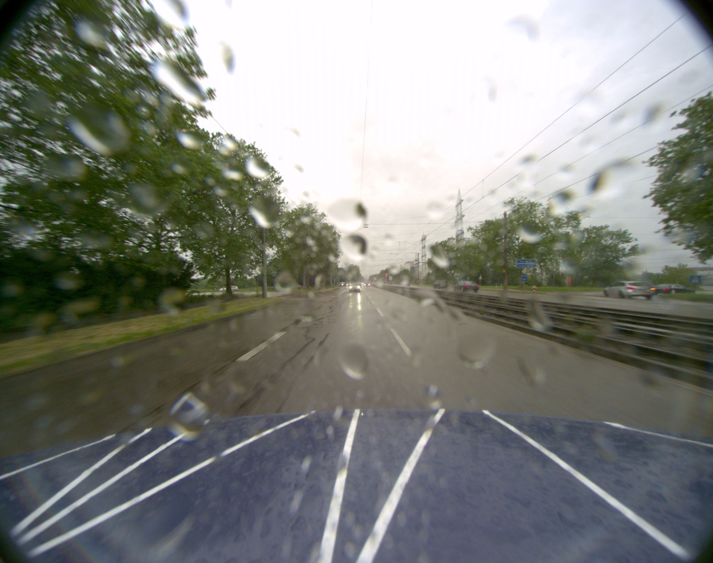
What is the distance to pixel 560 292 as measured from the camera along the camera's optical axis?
30.8 meters

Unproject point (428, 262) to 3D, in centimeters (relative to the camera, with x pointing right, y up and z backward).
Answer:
(2143, 653, -7540)

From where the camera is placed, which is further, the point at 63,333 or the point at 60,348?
the point at 63,333

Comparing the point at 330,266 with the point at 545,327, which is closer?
the point at 545,327

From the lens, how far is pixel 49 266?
12316 millimetres

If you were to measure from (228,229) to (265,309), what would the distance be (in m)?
15.2

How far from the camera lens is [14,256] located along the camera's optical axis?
35.8 ft

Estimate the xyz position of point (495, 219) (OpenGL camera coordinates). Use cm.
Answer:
(2257, 1062, -4119)

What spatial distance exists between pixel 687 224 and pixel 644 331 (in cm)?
1818

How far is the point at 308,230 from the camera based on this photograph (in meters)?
45.6

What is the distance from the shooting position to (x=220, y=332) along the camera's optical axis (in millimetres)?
9010

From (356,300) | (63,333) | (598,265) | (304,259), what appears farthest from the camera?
(598,265)

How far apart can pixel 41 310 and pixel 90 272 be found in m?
3.79

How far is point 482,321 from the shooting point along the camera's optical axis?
915 centimetres

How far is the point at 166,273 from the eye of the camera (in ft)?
67.4

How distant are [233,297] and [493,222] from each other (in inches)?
1599

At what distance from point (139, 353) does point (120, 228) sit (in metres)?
11.0

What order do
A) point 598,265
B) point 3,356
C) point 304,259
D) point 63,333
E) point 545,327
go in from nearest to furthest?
1. point 3,356
2. point 545,327
3. point 63,333
4. point 304,259
5. point 598,265

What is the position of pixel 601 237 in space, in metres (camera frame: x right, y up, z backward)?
(56.98, 11.02, -58.52)

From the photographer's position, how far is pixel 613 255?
54.0 m

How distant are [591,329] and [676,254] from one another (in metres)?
34.0

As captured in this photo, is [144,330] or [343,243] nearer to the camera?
[144,330]

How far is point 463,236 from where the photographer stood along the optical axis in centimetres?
6780
